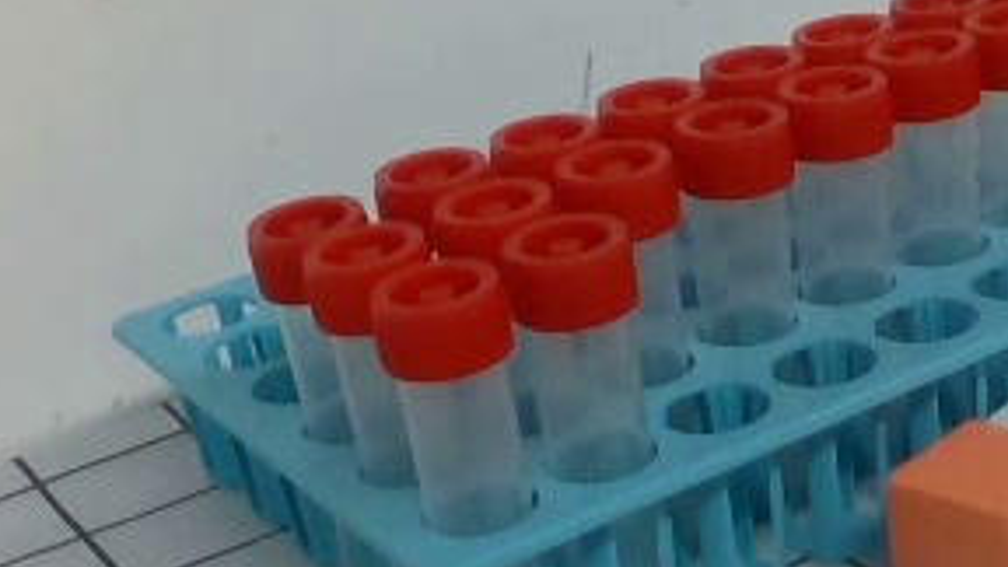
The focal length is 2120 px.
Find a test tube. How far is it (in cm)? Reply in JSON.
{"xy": [344, 264], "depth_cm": 47.8}
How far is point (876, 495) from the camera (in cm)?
54.0
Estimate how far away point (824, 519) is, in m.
0.533
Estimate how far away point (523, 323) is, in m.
0.472
